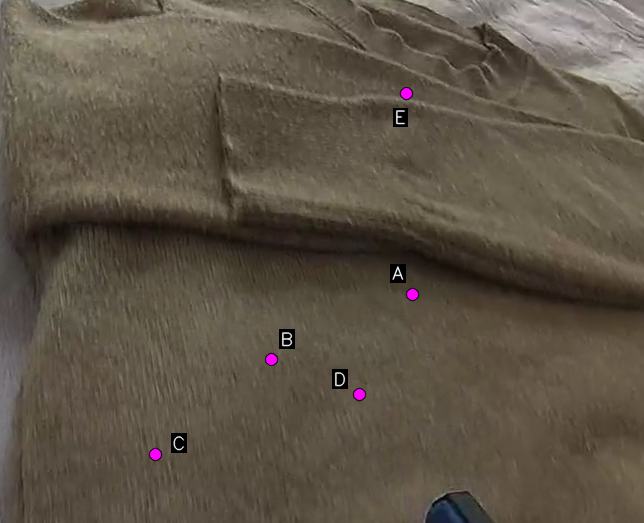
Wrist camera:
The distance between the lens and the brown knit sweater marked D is 18.5cm.
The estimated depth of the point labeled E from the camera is 31.2cm.
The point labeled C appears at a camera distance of 14.6cm.
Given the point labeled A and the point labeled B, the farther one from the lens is the point labeled A.
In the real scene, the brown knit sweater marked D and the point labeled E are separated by 18.2cm, point to point.
